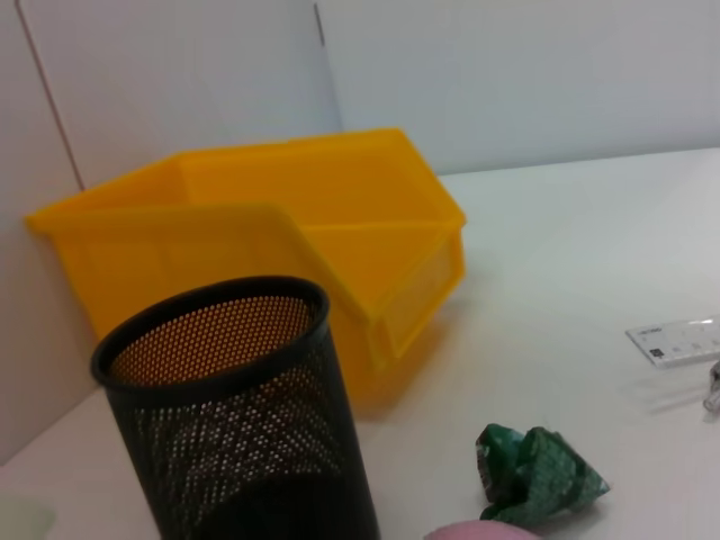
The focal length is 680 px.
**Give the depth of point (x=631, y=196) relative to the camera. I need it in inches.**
around 22.5 in

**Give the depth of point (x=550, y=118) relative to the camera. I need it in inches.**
around 28.0 in

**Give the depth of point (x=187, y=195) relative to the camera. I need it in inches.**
around 19.7 in

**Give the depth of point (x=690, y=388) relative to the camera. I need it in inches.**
around 12.5 in

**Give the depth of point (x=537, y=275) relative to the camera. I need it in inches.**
around 18.4 in

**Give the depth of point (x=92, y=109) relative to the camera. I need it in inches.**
around 17.7 in

